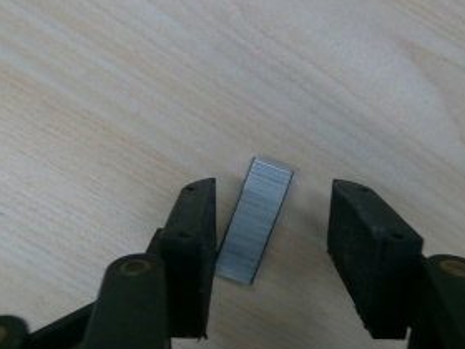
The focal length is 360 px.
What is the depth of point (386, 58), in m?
0.114
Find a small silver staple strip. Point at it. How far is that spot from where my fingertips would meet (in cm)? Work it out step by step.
Where the fingertips would meet: at (270, 207), depth ~ 11.2 cm
Small silver staple strip: at (268, 180), depth ~ 10.9 cm
Forward = object depth - fingertip depth = 10.9 - 11.2 = -0.3 cm
Right of the fingertips ~ -0.1 cm
Down from the fingertips ~ -0.8 cm
Total distance = sqrt(forward**2 + right**2 + down**2) = sqrt((-0.3)**2 + (-0.1)**2 + (-0.8)**2) = 0.9 cm
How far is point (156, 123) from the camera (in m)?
0.111
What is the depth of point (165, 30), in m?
0.111
